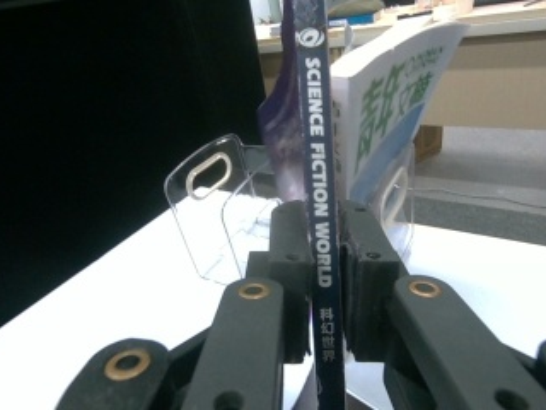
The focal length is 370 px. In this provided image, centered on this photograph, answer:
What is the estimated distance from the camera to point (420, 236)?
1.529 feet

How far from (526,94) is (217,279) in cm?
137.6

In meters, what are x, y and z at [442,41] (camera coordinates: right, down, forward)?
(0.137, -0.131, 0.293)

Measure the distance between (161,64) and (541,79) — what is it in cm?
138.2

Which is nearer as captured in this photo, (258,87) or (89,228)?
(89,228)

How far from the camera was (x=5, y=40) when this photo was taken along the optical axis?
1.047 meters

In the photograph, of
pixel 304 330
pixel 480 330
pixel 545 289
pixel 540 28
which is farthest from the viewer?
pixel 540 28

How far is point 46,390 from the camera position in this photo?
15.14 inches

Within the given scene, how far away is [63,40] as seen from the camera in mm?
1161

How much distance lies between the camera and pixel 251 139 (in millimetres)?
1638

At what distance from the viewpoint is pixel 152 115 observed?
1.451m

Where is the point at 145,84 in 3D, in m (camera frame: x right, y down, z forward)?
(-0.476, -0.452, 1.403)

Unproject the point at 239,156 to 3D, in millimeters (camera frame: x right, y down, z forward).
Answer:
(-46, -67, 517)

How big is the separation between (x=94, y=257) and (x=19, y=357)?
99.0 cm

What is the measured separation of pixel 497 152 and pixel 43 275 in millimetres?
2113

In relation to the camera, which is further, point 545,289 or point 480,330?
point 545,289

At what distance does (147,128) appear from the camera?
144.3 cm

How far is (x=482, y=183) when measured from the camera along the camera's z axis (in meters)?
1.703

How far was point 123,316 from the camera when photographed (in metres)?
0.453

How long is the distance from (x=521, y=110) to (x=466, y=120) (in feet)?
0.622

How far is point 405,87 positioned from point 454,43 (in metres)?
0.068

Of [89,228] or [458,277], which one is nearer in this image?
[458,277]

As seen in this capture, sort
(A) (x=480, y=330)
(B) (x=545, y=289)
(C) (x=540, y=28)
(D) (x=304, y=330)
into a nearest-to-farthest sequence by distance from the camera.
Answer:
(A) (x=480, y=330) → (D) (x=304, y=330) → (B) (x=545, y=289) → (C) (x=540, y=28)
